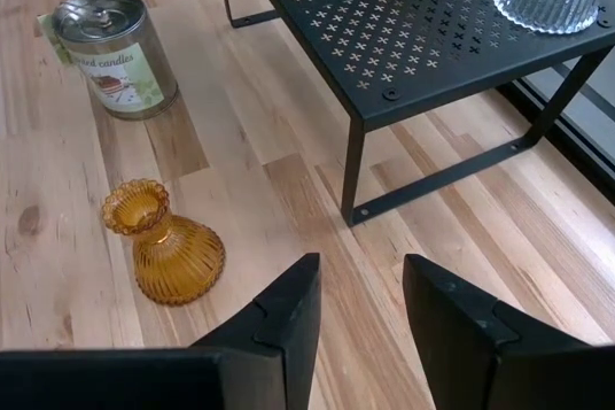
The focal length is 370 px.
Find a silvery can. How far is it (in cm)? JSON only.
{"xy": [102, 24], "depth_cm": 31.0}
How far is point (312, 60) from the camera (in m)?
0.23
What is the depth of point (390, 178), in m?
0.34
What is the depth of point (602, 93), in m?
1.58
